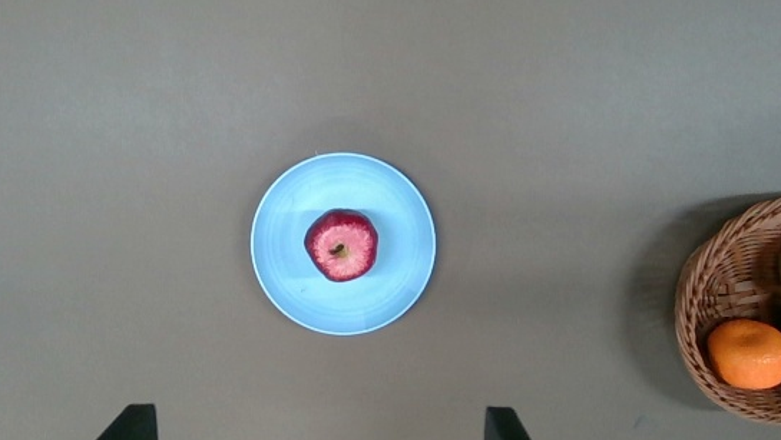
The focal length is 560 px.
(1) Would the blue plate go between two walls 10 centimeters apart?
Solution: no
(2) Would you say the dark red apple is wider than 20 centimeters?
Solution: no
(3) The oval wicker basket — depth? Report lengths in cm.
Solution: 60.8
